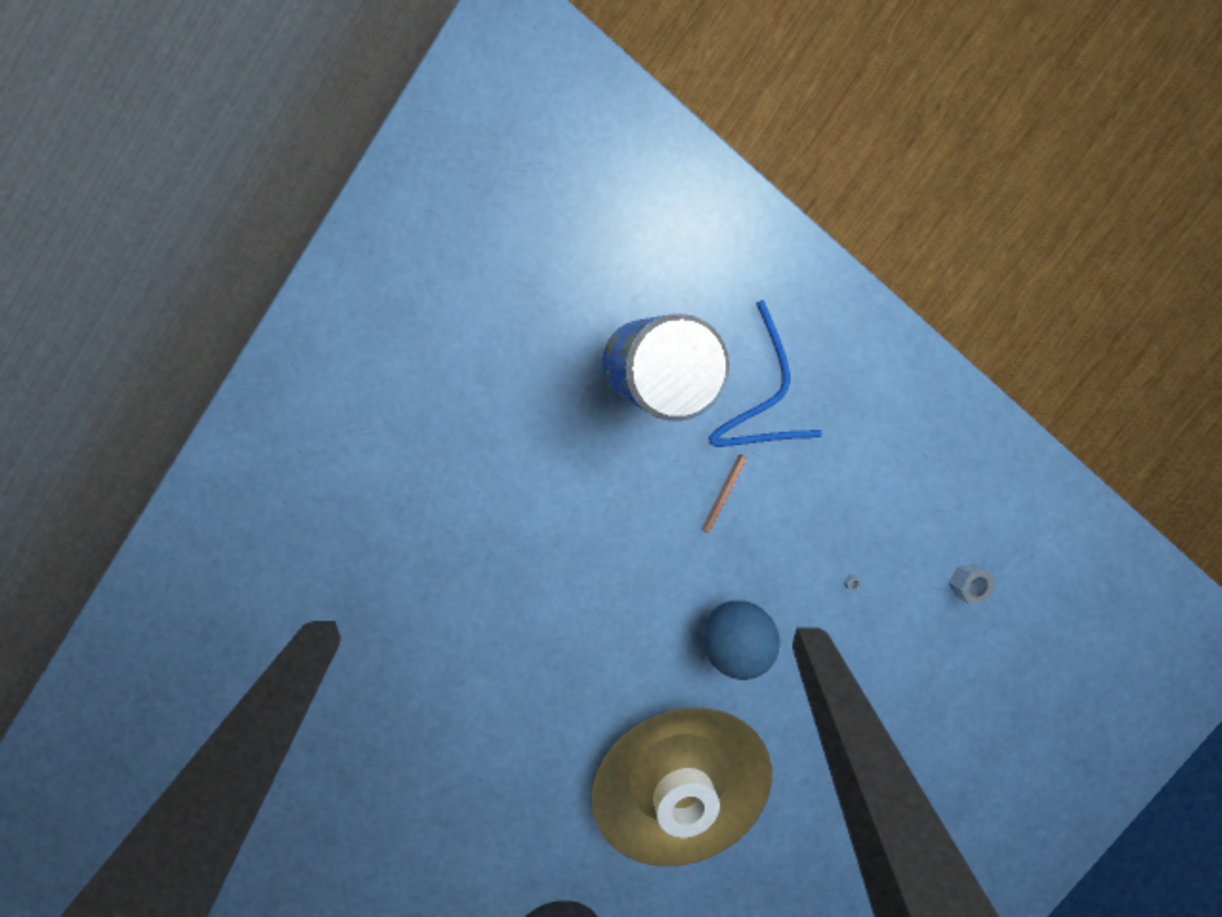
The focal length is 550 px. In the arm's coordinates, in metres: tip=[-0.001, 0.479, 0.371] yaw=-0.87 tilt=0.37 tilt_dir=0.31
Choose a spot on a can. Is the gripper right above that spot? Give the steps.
Can: at (667, 365)
Where the gripper would land: (541, 420)
Gap right in the image ≈ 0.076 m
Gap up in the image ≈ 0.051 m
Image right, in the arm's axes = (cos(yaw), sin(yaw)) = (cos(-0.87), sin(-0.87)) = (0.645, -0.764)
Image up, in the arm's axes = (-sin(yaw), cos(yaw)) = (0.764, 0.645)
Move = gap right * image right + gap up * image up = 0.076 * (0.645, -0.764) + 0.051 * (0.764, 0.645) = (0.088, -0.025) m
Target = tip + move = (-0.001, 0.479) + (0.088, -0.025) = (0.087, 0.454) m
Length of the move = sqrt(0.088^2 + (-0.025)^2) = 0.091 m
Lined up (within 0.02 m)? 0.091 >= 0.02, so no
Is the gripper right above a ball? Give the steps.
Ball: at (741, 640)
Where the gripper would land: (541, 420)
Gap right in the image ≈ 0.160 m
Gap up in the image ≈ -0.176 m
Image right, in the arm's axes = (cos(yaw), sin(yaw)) = (cos(-0.87), sin(-0.87)) = (0.645, -0.764)
Image up, in the arm's axes = (-sin(yaw), cos(yaw)) = (0.764, 0.645)
Move = gap right * image right + gap up * image up = 0.160 * (0.645, -0.764) + (-0.176) * (0.764, 0.645) = (-0.031, -0.236) m
Target = tip + move = (-0.001, 0.479) + (-0.031, -0.236) = (-0.032, 0.243) m
Length of the move = sqrt((-0.031)^2 + (-0.236)^2) = 0.238 m
Lined up (within 0.02 m)? 0.238 >= 0.02, so no
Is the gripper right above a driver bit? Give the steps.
Driver bit: at (724, 493)
Where the gripper would land: (541, 420)
Gap right in the image ≈ 0.159 m
Gap up in the image ≈ -0.065 m
Image right, in the arm's axes = (cos(yaw), sin(yaw)) = (cos(-0.87), sin(-0.87)) = (0.645, -0.764)
Image up, in the arm's axes = (-sin(yaw), cos(yaw)) = (0.764, 0.645)
Move = gap right * image right + gap up * image up = 0.159 * (0.645, -0.764) + (-0.065) * (0.764, 0.645) = (0.053, -0.163) m
Target = tip + move = (-0.001, 0.479) + (0.053, -0.163) = (0.052, 0.316) m
Length of the move = sqrt(0.053^2 + (-0.163)^2) = 0.171 m
Lined up (within 0.02 m)? 0.171 >= 0.02, so no
